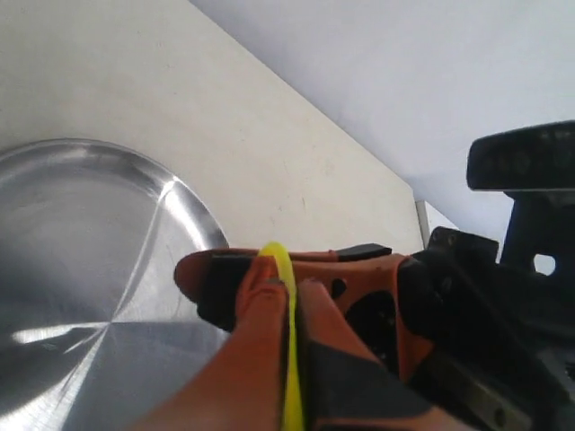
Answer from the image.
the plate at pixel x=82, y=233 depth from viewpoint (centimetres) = 32
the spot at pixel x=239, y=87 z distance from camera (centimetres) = 55
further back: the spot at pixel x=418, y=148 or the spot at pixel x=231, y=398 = spot at pixel x=418, y=148
